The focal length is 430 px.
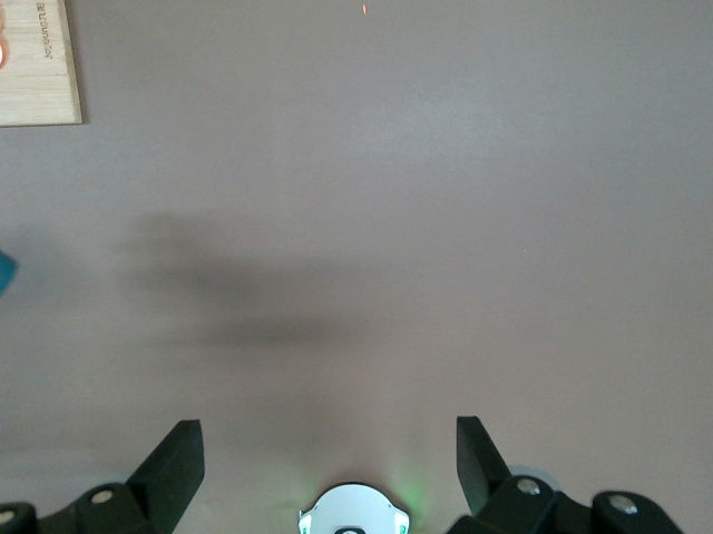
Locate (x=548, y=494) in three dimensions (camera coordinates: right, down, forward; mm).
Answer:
(45, 54, 101)

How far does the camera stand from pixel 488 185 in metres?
0.63

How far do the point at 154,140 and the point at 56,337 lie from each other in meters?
0.36

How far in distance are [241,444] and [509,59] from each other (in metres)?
0.72

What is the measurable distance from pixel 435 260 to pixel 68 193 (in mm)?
561

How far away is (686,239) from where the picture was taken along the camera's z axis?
24.97 inches

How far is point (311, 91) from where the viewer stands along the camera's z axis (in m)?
0.61

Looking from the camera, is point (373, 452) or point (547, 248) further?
point (373, 452)

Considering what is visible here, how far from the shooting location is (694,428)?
69.5 centimetres

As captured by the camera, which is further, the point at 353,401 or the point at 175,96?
the point at 353,401

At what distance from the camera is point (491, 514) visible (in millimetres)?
94

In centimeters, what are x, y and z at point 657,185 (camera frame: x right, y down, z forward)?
(43.3, -12.1, 61.9)

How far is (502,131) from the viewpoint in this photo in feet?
2.00

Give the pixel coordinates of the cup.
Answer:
[3, 273]

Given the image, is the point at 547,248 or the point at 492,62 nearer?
the point at 492,62

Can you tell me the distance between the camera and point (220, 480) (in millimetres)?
739

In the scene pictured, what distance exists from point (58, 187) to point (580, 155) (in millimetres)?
771

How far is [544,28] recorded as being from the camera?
0.58m
